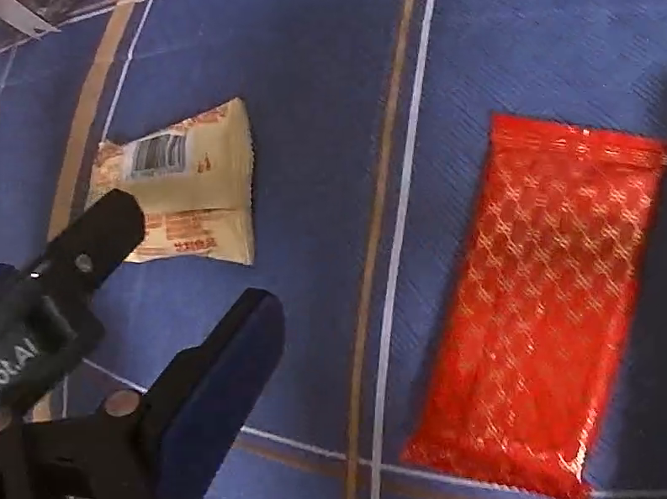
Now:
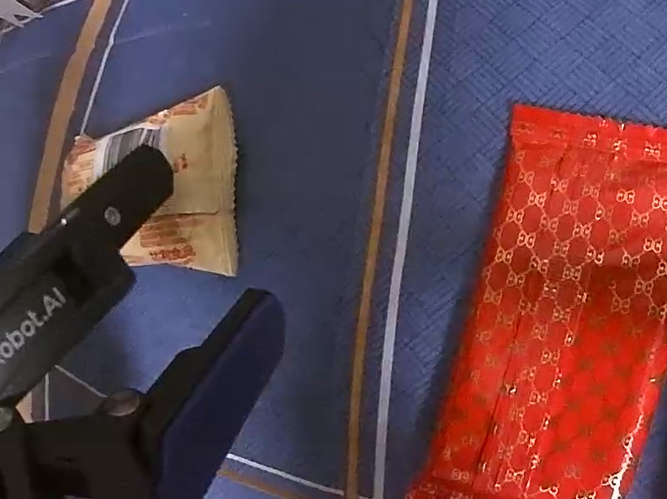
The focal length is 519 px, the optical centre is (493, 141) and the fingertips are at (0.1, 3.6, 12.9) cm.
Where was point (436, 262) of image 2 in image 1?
[428, 248]
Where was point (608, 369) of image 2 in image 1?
[574, 337]
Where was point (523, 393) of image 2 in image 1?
[501, 359]
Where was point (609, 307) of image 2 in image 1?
[573, 285]
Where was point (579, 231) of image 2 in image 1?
[549, 221]
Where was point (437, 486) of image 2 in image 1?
[428, 445]
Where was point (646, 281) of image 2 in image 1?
[605, 262]
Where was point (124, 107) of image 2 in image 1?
[144, 117]
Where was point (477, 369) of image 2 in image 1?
[462, 340]
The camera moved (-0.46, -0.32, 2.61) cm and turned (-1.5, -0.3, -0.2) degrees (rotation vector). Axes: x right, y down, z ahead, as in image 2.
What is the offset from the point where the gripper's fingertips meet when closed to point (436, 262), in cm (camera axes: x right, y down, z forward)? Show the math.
Match in image 1: (428, 248)
Lens distortion: small
Without the rotation = (428, 248) rotated by (1.5, 0.3, 0.2) degrees = (431, 234)
Parallax in y = 234 - 262 = -28 px
Pixels from centre = 234 - 141 = 93 px
Depth = (focal length * move down - pixels from centre * move ahead) / parallax = (519 * (-0.32) - 93 * 2.61) / (-28) = (-166.08 - 242.73) / (-28) = -408.81 / (-28) = 14.6 cm
Right of the camera = (x - centre x) * depth / focal length = (436 - 493) * 14.6 / 519 = -1.6 cm
Down from the camera = (y - centre y) * depth / focal length = (262 - 141) * 14.6 / 519 = 3.4 cm
From the fingertips = (right, down, depth) - fingertips = (-1.6, 3.4, 14.6) - (0.1, 3.6, 12.9) = (-1.7, -0.2, 1.7) cm
Between the fingers? no
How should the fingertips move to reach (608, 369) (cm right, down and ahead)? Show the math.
Match in image 1: (574, 337)
Lens distortion: too large to triangulate
Estimated depth ~ 11.9 cm
Right of the camera ~ 2.9 cm
Down from the camera ~ 5.7 cm
From the fingertips = (right, down, depth) - fingertips = (2.9, 5.7, 11.9) - (0.1, 3.6, 12.9) = (2.8, 2.1, -1.0) cm
Between the fingers? maybe
